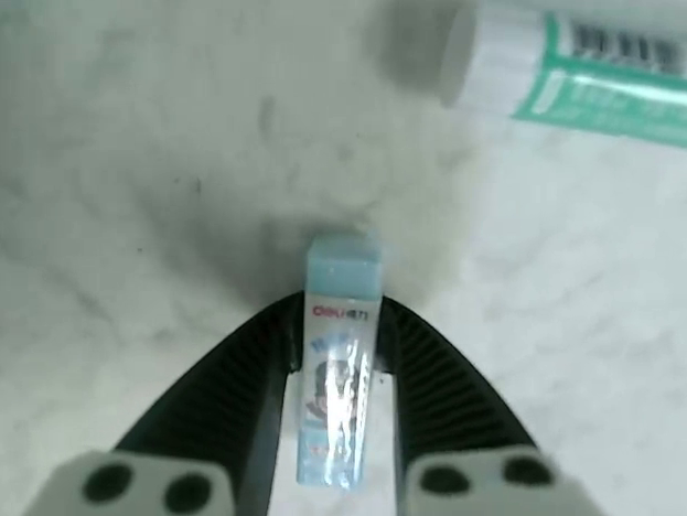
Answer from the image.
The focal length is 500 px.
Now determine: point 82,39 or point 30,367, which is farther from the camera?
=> point 30,367
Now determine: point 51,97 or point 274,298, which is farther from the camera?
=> point 274,298
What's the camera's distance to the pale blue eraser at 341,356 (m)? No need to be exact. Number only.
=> 0.12
